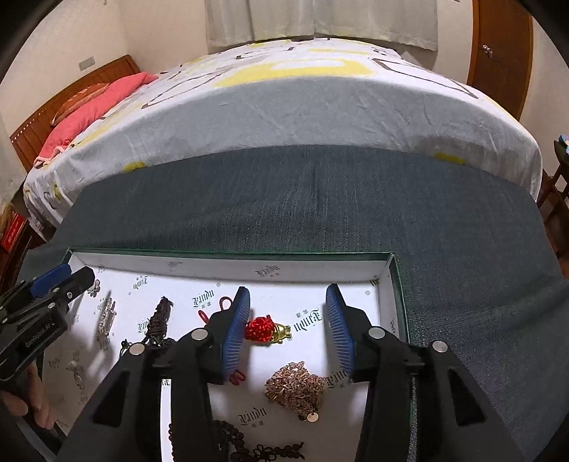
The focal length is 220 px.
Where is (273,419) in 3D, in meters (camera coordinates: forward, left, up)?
(0.093, 0.007, -0.110)

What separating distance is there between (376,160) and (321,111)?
98 millimetres

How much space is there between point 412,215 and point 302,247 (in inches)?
4.34

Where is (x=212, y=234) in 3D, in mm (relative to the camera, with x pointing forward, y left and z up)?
(203, 70, -3)

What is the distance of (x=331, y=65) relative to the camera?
29.5 cm

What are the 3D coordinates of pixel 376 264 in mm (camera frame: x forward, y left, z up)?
(119, -53, -19)

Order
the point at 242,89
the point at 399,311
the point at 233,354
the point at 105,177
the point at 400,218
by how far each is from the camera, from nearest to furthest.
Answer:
the point at 233,354 < the point at 399,311 < the point at 400,218 < the point at 242,89 < the point at 105,177

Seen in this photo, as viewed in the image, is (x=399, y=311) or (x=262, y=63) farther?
(x=262, y=63)

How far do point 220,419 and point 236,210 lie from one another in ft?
0.609

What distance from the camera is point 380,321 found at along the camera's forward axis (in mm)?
121

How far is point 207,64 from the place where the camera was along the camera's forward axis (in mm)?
710

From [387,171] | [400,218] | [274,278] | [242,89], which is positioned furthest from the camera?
[242,89]

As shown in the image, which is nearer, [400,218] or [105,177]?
[400,218]

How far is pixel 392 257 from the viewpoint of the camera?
113 millimetres

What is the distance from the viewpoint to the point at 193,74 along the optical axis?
1.877 ft

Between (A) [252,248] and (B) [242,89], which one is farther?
(B) [242,89]

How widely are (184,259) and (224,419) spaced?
111 millimetres

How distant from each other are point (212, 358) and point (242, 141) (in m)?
0.298

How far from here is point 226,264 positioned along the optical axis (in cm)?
13.6

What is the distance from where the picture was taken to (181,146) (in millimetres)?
322

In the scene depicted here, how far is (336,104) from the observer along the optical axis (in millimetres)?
248

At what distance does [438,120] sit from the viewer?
0.221m

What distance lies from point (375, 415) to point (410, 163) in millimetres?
276
